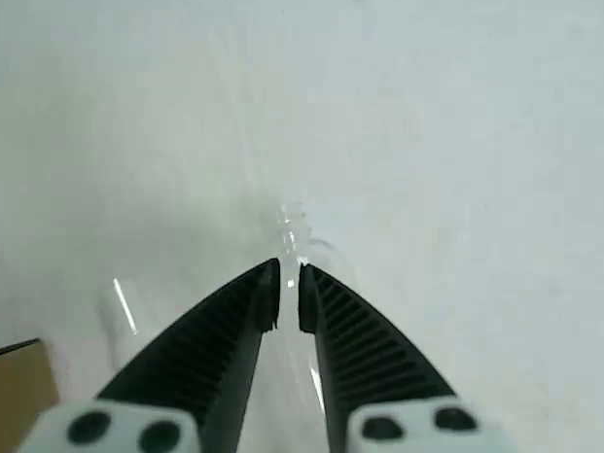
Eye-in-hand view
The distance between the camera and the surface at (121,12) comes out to 224 mm.
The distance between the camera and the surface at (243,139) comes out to 213 mm.
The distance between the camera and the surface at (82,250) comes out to 207 mm.
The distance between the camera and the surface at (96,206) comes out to 212 mm.
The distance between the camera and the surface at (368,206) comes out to 197 mm.
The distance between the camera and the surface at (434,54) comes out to 210 mm.
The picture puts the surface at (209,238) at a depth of 201 mm.
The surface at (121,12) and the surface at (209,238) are 126 mm apart.
